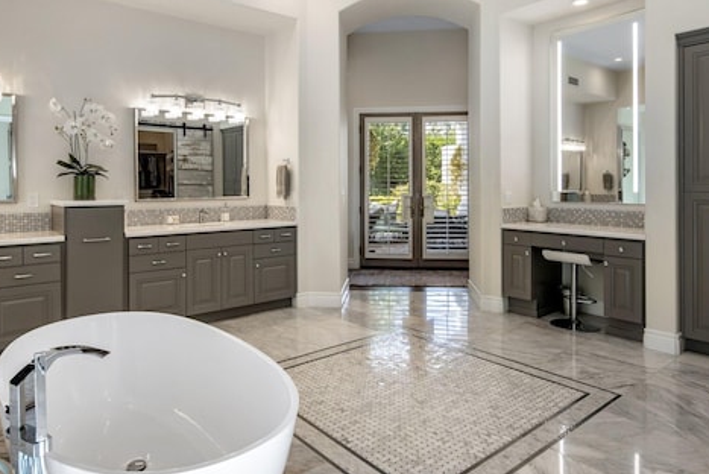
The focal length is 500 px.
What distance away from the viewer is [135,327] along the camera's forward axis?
3.10 meters

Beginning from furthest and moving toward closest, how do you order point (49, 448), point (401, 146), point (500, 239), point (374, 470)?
point (401, 146)
point (500, 239)
point (374, 470)
point (49, 448)

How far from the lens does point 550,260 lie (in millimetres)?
4858

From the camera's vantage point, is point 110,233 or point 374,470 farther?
point 110,233

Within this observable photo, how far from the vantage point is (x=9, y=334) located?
3.63 metres

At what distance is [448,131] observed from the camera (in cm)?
759

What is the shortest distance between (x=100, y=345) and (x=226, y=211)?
2490mm

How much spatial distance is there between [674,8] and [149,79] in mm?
4516

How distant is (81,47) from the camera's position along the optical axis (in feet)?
14.2

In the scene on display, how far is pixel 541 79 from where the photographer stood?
5.14 meters

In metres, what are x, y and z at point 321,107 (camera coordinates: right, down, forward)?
(-0.35, -1.37, 5.21)

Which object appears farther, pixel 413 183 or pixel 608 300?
pixel 413 183

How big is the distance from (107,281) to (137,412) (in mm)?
1594

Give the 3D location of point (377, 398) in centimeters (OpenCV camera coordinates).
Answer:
(14, 97, 313)

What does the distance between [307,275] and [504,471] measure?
3.32 metres

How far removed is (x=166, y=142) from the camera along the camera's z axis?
4.91 meters

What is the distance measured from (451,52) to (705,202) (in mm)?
4428

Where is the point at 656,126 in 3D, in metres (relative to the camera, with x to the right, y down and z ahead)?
(2.33, -0.85, 3.89)

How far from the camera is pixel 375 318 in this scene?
502 centimetres

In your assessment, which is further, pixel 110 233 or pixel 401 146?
pixel 401 146

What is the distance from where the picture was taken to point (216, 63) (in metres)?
5.20

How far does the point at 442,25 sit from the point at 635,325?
4829 millimetres

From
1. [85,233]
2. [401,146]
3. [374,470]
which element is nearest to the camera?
[374,470]
